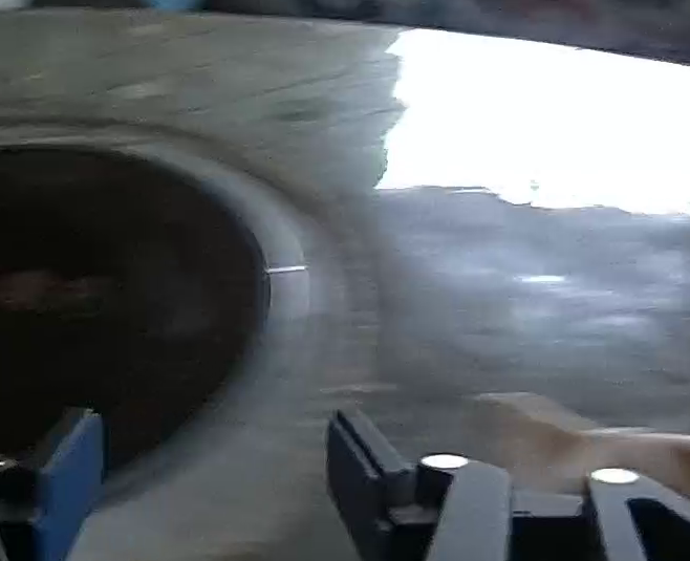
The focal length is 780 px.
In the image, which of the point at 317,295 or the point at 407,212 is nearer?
the point at 317,295

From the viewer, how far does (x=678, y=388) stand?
24.7cm

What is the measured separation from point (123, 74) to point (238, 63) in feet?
0.23

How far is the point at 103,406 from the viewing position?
225mm

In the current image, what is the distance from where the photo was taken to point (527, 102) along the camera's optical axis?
0.44m

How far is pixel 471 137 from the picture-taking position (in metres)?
0.39

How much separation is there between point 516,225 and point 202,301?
0.14m

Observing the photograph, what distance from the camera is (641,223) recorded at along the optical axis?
333 millimetres

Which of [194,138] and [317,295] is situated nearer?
[317,295]

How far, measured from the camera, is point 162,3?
4.120 feet

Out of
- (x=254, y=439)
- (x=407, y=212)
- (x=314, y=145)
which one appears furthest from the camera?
(x=314, y=145)

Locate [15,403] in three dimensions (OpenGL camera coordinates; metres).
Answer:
(-0.099, -0.039, -0.220)

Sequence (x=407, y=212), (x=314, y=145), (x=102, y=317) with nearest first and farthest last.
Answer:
(x=102, y=317) → (x=407, y=212) → (x=314, y=145)

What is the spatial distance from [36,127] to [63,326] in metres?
0.16

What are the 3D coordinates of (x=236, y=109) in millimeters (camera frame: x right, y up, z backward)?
(-56, 90, -400)

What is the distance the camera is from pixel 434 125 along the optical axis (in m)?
0.40

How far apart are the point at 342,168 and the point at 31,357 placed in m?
0.17

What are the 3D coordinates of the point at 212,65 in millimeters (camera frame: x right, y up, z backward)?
(-78, 130, -452)

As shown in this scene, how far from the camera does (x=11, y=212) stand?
12.09 inches

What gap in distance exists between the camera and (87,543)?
0.18 m

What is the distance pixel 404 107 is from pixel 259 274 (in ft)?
0.56

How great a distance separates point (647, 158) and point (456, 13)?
1273 millimetres

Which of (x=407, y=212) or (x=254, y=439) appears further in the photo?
(x=407, y=212)
